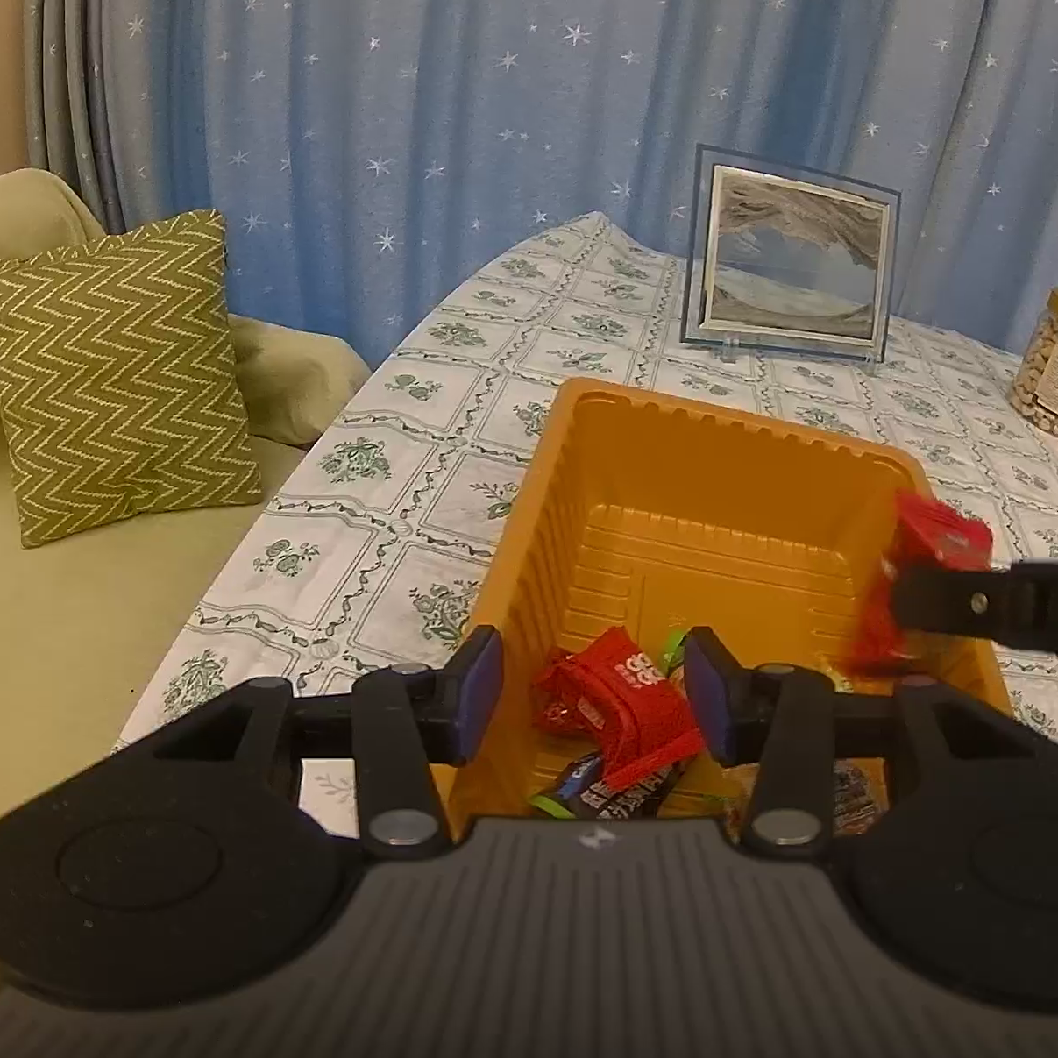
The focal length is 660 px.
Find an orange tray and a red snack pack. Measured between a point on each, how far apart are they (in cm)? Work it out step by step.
Orange tray: pixel (658, 514), depth ≈ 37.9 cm
Red snack pack: pixel (639, 720), depth ≈ 21.9 cm
Offset in the image plane ≈ 6.8 cm
Depth offset = 37.9 - 21.9 = 16.0 cm
Distance = √(offset in the image plane² + depth offset²) = √(6.8² + 16.0²) = 17.4 cm
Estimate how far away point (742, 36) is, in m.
0.652
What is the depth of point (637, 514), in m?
0.378
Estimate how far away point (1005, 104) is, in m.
0.611
